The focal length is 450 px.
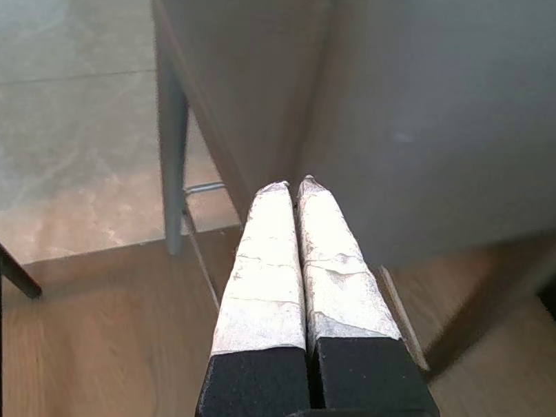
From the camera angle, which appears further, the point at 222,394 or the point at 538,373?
the point at 538,373

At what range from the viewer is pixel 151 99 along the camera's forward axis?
1.303 m

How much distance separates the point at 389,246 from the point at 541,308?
87.6cm

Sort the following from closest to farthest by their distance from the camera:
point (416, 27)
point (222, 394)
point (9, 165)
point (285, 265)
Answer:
point (222, 394) < point (285, 265) < point (416, 27) < point (9, 165)

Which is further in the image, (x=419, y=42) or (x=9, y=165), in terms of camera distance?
(x=9, y=165)

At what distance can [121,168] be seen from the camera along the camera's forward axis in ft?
3.665

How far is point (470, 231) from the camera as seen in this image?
0.371 m

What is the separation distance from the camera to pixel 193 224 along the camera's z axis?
103.9cm

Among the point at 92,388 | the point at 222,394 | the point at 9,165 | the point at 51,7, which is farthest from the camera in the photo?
the point at 51,7

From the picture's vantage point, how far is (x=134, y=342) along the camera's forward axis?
85.3 cm

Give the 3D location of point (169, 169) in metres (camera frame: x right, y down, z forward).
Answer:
(-0.194, -0.070, 0.794)

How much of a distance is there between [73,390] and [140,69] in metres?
0.976

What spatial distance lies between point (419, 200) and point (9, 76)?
135.6 cm

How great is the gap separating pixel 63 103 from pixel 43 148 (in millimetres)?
186

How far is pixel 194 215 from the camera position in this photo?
42.24 inches

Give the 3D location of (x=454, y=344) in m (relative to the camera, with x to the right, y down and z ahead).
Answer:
(0.259, 0.200, 0.671)

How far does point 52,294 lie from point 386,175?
32.49 inches

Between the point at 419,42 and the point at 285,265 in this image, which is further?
the point at 419,42

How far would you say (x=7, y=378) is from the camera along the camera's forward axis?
770mm

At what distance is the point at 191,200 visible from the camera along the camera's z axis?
43.30 inches

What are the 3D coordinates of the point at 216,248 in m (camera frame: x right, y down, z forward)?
(-0.142, 0.091, 1.022)

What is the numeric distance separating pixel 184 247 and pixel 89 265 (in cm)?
20.7

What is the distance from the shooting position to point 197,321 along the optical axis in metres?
0.902
